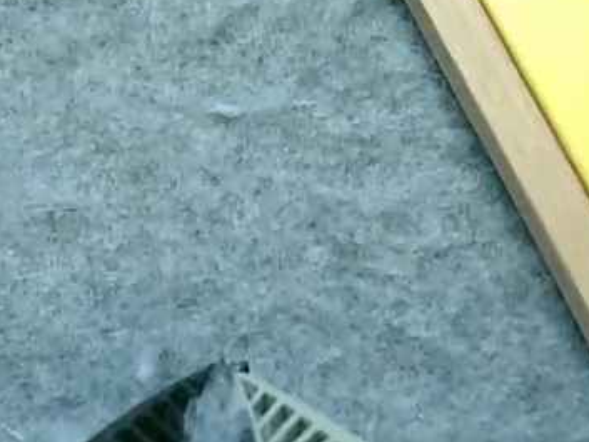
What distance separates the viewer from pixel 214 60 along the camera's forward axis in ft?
0.556

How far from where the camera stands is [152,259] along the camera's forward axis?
15.8 cm

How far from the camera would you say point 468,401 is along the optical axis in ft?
0.473

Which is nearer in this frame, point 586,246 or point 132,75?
point 586,246

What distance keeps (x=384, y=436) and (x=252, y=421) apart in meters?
0.037

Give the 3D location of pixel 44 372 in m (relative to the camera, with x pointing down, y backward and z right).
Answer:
(0.032, -0.153, -0.052)

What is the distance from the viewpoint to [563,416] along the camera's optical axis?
142mm

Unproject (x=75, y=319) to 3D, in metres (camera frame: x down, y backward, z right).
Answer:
(0.021, -0.156, -0.046)

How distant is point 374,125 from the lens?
16.2 cm

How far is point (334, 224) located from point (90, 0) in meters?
0.078

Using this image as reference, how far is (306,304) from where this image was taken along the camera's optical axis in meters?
0.152

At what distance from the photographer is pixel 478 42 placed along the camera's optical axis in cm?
15.6

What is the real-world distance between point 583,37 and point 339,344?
78 mm

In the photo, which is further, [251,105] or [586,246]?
[251,105]

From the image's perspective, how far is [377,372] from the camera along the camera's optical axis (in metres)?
0.147

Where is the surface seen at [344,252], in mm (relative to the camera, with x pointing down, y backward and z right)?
(7, -155, 10)

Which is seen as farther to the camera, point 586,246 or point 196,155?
point 196,155

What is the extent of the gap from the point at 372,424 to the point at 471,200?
1.95 inches

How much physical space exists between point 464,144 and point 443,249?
0.023 meters

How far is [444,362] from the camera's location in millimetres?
147
